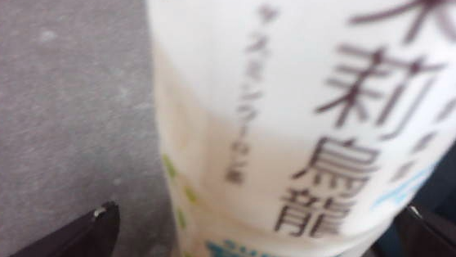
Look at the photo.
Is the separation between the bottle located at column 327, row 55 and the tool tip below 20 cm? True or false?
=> true
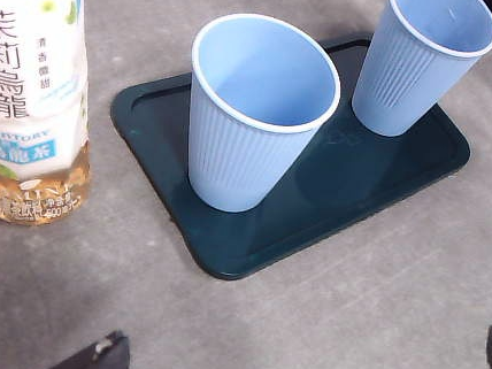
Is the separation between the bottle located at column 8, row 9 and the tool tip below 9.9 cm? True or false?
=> false
